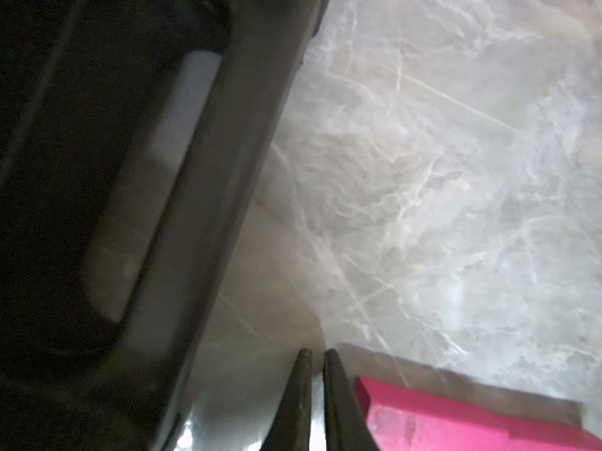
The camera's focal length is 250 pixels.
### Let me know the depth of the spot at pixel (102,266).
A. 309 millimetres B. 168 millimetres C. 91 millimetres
C

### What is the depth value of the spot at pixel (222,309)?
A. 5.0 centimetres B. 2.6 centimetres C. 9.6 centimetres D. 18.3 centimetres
C

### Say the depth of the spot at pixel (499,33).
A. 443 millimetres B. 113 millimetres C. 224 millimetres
B

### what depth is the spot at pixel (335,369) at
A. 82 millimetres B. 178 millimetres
A

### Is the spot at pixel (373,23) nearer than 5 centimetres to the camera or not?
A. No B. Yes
A

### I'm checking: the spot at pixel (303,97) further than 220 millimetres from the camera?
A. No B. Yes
A

